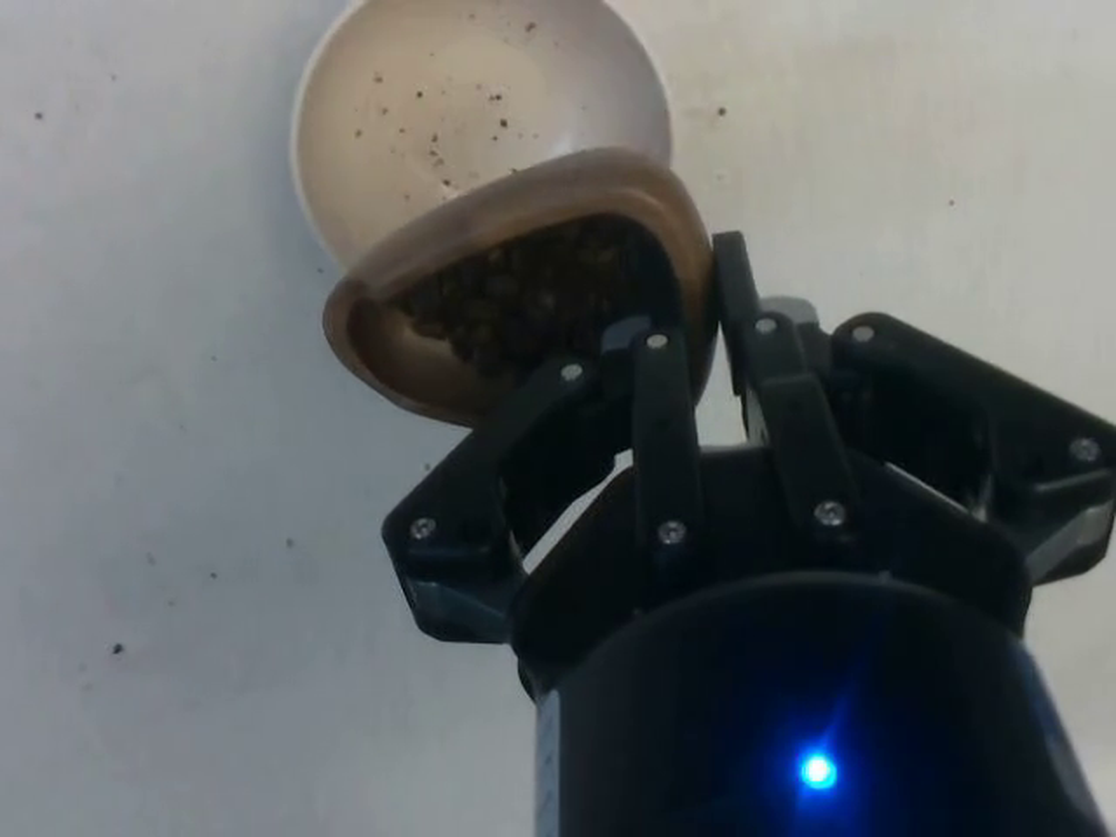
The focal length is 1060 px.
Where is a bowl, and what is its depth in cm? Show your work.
Location: (428, 96)
Opposite edges: (291, 156), (638, 43)
Span in pixels = √((638 - 291)² + (156 - 43)²) = 365 px
Real span ≈ 11.5 cm
Distance = focal length · real span / span in pixels = 1060 · 11.5 / 365 = 33.4 cm
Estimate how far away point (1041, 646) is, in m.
0.553
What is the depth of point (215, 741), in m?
0.533
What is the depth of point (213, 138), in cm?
36.8
